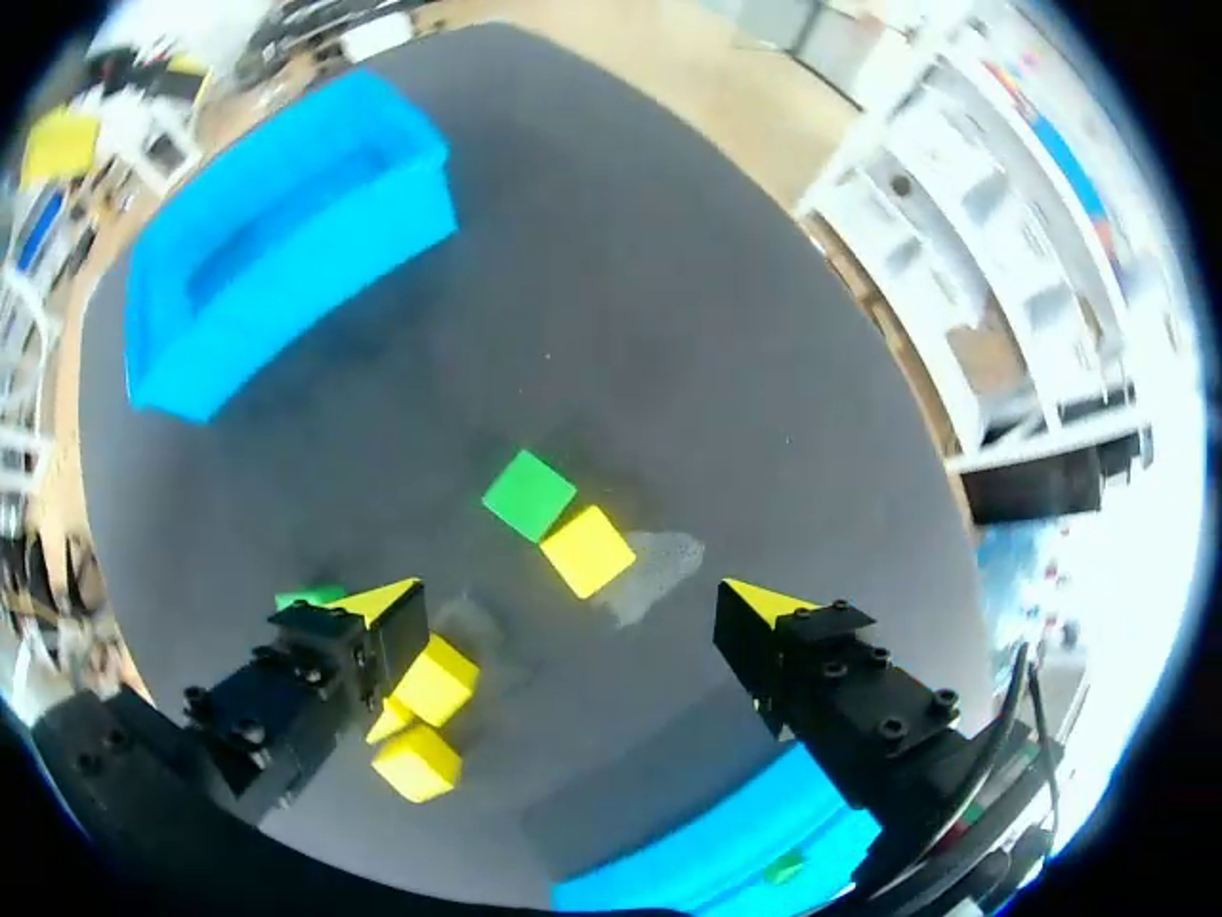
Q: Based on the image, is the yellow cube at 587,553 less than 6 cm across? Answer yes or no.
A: Yes
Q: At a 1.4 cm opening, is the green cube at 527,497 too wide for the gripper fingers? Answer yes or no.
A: Yes
